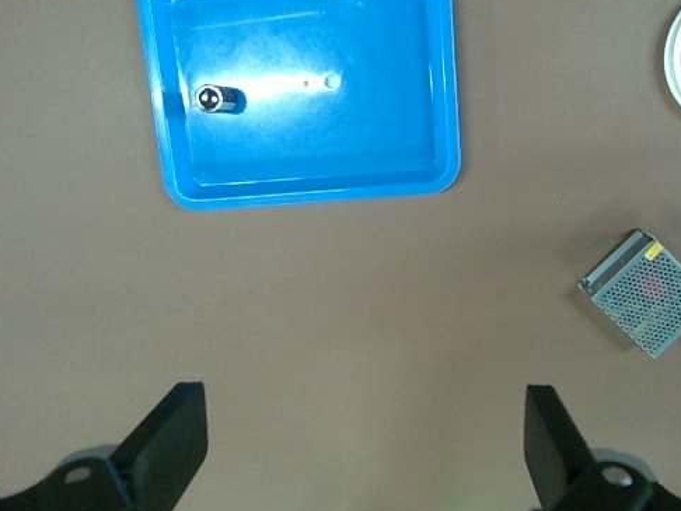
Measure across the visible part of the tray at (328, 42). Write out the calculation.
Real span ≈ 33.2 cm
Edge pixels: (151, 90), (454, 65)
Apparent span = √((454 − 151)² + (90 − 65)²) = 304 px
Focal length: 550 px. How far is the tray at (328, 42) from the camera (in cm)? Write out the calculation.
Distance from the camera = focal length × real span ÷ apparent span = 550 × 33.2 ÷ 304 = 60.1 cm
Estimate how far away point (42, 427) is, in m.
0.693
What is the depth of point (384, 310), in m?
0.663
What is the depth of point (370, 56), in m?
0.610
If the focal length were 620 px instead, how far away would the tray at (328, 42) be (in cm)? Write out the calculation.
Distance from the camera = focal length × real span ÷ apparent span = 620 × 33.2 ÷ 304 = 67.7 cm
